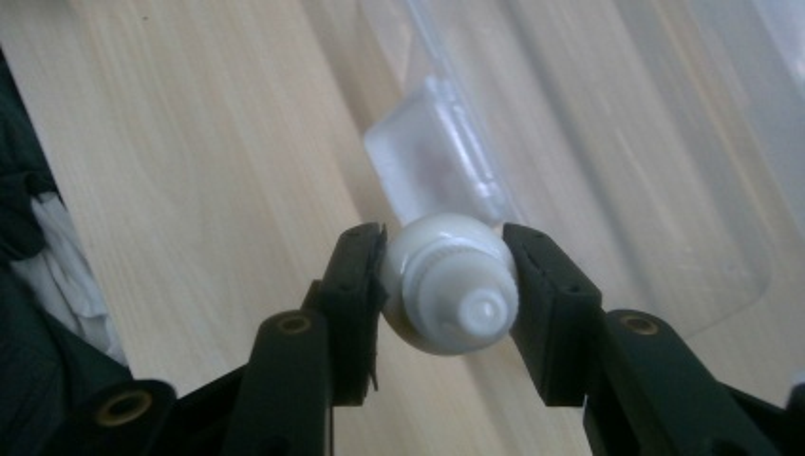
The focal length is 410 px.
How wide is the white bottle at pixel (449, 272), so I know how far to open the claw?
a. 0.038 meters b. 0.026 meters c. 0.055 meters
b. 0.026 meters
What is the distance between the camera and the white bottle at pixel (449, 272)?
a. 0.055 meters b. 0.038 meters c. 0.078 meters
c. 0.078 meters
